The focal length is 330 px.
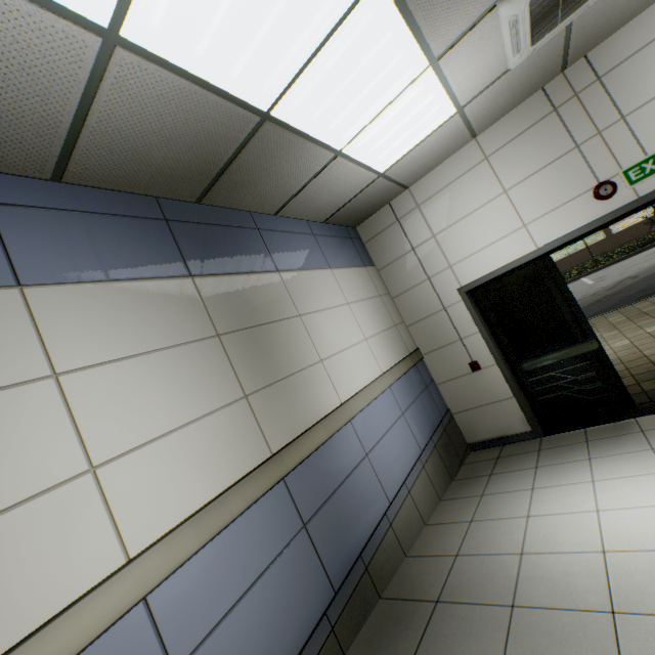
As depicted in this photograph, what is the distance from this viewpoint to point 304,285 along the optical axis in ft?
11.7

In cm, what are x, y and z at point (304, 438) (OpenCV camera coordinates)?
(-18, 88, 258)

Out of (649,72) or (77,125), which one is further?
(649,72)

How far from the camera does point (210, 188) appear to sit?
276 centimetres

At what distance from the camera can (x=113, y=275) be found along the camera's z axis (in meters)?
2.06

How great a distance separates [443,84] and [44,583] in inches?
164

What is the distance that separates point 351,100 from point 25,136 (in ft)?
6.86

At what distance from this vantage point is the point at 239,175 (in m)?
2.76

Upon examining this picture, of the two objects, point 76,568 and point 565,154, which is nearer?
point 76,568

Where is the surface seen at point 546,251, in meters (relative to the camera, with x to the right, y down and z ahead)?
(2.67, -0.93, 4.00)

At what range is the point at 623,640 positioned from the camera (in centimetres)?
154

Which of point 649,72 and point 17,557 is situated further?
point 649,72

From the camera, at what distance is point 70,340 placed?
5.72 feet

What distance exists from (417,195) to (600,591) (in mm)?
4447

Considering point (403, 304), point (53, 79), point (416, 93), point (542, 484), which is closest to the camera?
point (53, 79)

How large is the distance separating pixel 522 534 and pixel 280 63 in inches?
148

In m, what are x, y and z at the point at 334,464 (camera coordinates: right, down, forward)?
(0.06, 1.16, 2.78)

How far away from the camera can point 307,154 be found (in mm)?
2908

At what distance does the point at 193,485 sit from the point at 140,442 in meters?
0.39

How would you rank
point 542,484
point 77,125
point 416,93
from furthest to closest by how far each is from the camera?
point 542,484 → point 416,93 → point 77,125

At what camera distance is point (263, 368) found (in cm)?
265

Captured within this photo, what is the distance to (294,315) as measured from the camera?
3.22 metres

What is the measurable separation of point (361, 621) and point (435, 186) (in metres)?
4.80
